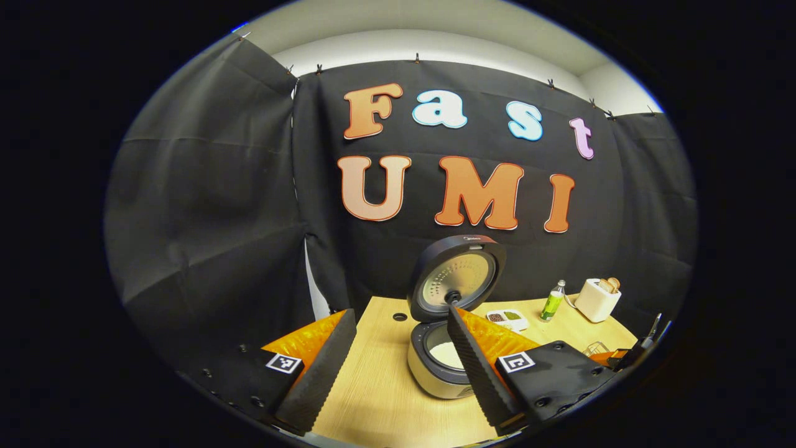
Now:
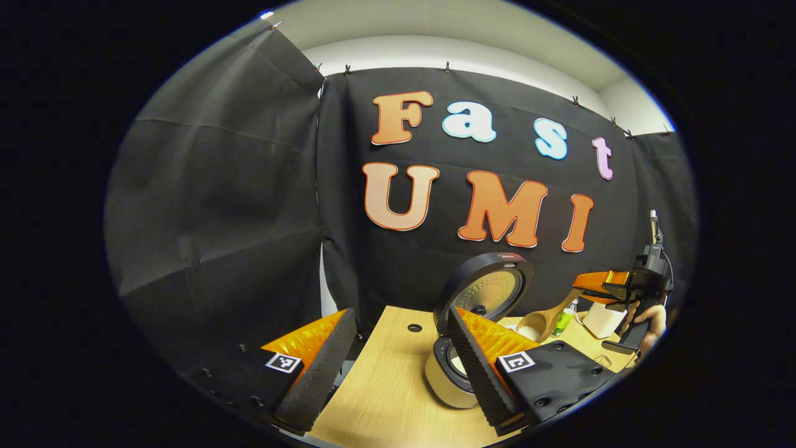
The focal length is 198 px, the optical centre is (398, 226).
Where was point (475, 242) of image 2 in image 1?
[453, 228]
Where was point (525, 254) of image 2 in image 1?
[502, 236]
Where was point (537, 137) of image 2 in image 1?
[510, 120]
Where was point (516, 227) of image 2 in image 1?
[494, 210]
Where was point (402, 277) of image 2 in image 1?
[385, 267]
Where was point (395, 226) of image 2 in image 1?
[373, 217]
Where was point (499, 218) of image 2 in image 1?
[475, 201]
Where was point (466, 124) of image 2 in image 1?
[436, 112]
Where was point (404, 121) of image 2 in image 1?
[375, 113]
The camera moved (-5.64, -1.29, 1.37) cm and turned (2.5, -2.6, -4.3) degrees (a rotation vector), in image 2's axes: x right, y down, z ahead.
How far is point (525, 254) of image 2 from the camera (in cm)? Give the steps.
Match in image 1: (502, 236)
Lens distortion: too large to triangulate
Depth by eye ≈ 73.4 cm
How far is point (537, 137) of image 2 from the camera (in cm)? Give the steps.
Match in image 1: (510, 120)
Lens distortion: too large to triangulate
Depth by eye ≈ 64.7 cm
